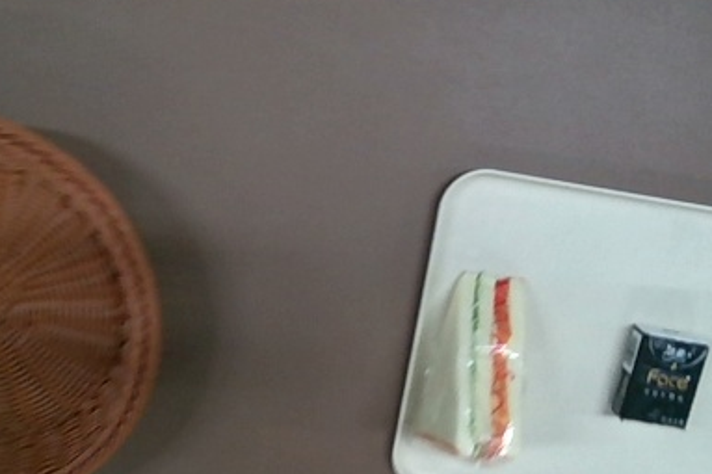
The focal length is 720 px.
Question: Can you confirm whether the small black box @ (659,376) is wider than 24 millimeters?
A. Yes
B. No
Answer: A.

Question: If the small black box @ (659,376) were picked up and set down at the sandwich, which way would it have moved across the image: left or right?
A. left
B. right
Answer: A.

